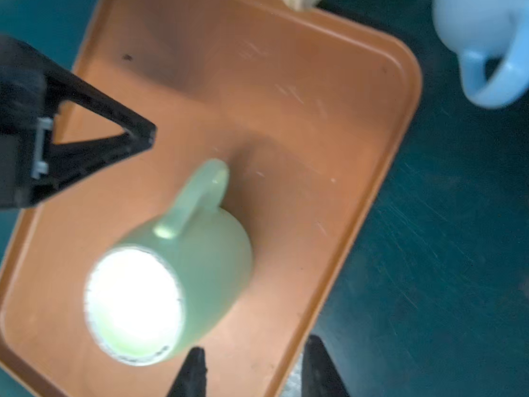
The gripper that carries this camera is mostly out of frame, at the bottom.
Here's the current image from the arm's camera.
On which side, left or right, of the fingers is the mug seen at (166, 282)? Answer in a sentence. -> With the gripper as reference, the mug seen at (166, 282) sits to the left.
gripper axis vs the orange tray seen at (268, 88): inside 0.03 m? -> No.
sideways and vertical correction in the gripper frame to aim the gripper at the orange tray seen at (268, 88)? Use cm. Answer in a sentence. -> To line the gripper up with the orange tray seen at (268, 88) in its own frame, it should move 2 cm to the right and 4 cm up.
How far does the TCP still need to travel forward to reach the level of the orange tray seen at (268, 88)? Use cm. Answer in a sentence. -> Counting only the direction the gripper points, the orange tray seen at (268, 88) is ahead of the jaw tips by 20 cm.
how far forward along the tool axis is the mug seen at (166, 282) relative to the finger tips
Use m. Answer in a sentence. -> Looking down the gripper's axis, the fingertips are behind the mug seen at (166, 282) by 0.06 m.
